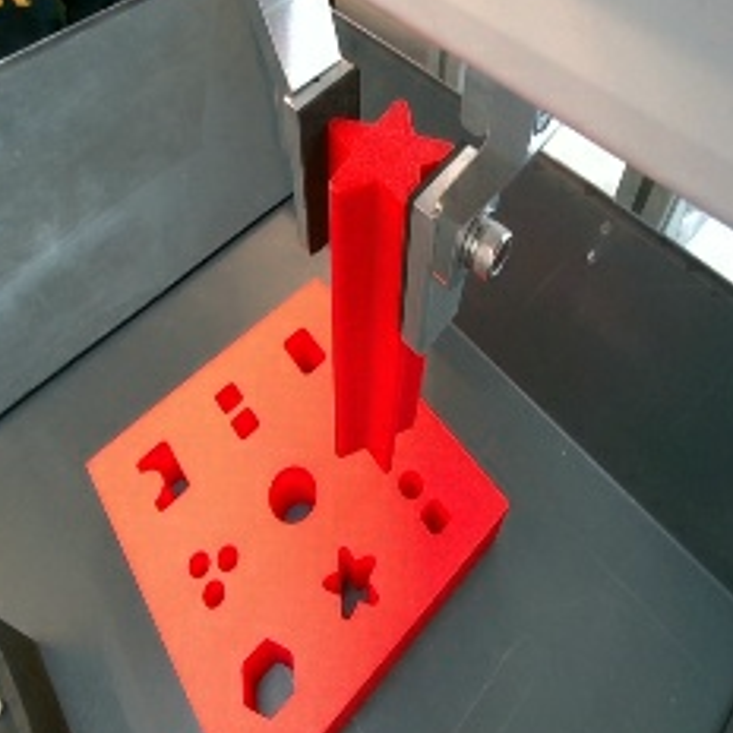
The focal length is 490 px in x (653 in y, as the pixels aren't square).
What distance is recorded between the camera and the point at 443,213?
10.7 cm

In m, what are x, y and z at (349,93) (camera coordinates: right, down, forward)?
(-0.005, -0.055, 0.132)

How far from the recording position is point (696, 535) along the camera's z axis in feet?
1.262

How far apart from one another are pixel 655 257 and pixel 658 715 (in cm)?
23.5

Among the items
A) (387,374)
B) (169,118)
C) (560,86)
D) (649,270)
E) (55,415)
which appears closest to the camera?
(560,86)

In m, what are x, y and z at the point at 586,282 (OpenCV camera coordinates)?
(0.163, -0.047, 0.373)

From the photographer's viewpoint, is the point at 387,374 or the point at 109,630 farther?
the point at 109,630

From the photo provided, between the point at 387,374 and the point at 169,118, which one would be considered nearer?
the point at 387,374

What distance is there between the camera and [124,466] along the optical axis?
36.9 centimetres

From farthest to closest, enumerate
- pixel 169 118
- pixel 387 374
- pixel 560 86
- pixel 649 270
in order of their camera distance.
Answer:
pixel 169 118 → pixel 649 270 → pixel 387 374 → pixel 560 86

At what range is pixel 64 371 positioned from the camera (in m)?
0.468

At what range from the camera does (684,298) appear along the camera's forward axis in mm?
325

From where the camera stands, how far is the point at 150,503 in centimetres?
35.6

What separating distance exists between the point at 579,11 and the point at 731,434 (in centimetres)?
35.4

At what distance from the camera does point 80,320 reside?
472mm

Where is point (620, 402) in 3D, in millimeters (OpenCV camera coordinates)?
(199, 21, 391)

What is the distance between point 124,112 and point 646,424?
0.516 metres

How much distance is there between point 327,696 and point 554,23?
11.97 inches

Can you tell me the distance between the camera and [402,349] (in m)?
0.147

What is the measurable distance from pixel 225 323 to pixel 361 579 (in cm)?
24.9

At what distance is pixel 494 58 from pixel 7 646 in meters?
0.387

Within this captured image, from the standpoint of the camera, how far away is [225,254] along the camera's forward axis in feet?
1.780

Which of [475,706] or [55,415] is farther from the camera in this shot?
[55,415]
